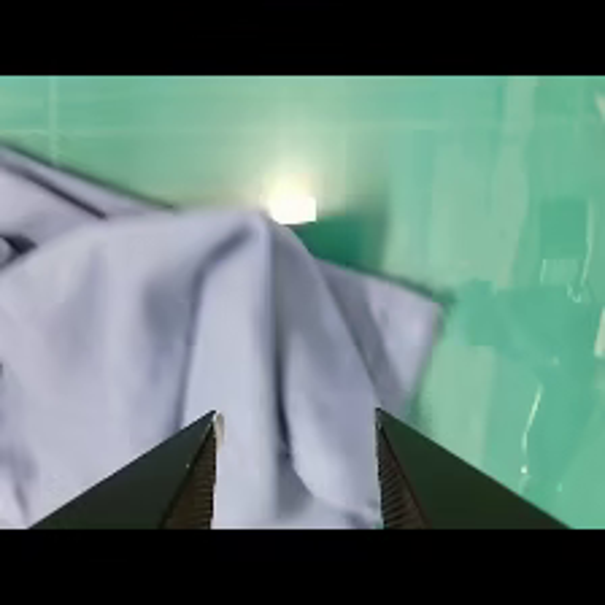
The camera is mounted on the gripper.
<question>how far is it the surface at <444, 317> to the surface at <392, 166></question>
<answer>78mm</answer>
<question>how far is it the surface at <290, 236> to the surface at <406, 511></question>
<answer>172mm</answer>
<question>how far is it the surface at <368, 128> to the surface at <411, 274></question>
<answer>75mm</answer>
